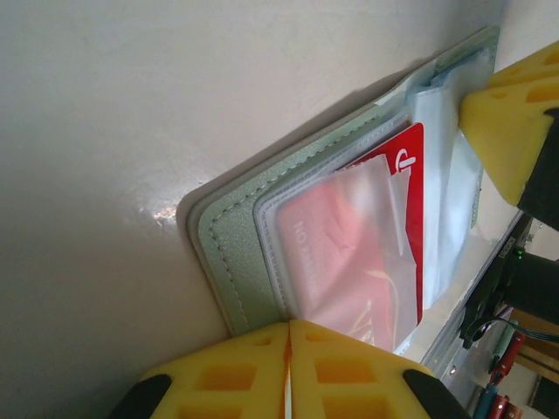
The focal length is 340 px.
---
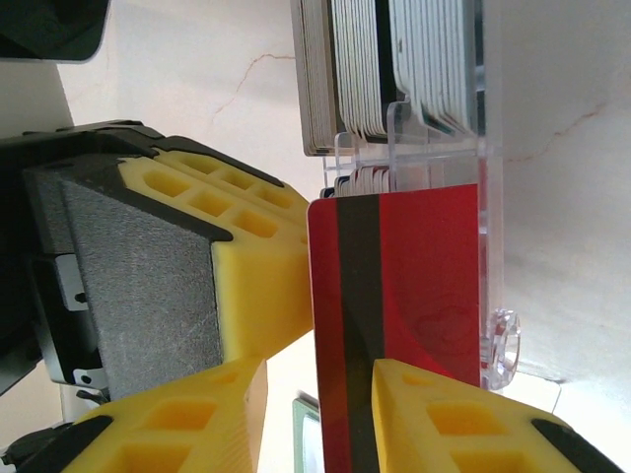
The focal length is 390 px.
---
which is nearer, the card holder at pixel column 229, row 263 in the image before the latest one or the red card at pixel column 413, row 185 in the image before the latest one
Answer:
the card holder
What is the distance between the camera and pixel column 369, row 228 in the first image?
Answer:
10.2 cm
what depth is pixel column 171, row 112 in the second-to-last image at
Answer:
5.4 cm
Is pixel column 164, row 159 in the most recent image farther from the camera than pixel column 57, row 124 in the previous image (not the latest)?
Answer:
yes
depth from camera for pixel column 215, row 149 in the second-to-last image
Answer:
6.2 cm
